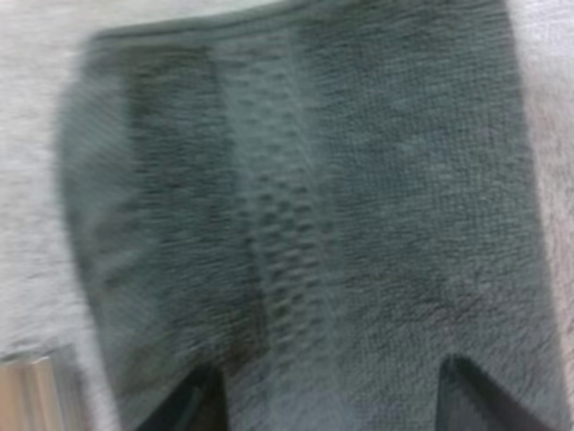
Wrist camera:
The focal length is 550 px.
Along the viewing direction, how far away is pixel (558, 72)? Roughly 14.4 centimetres
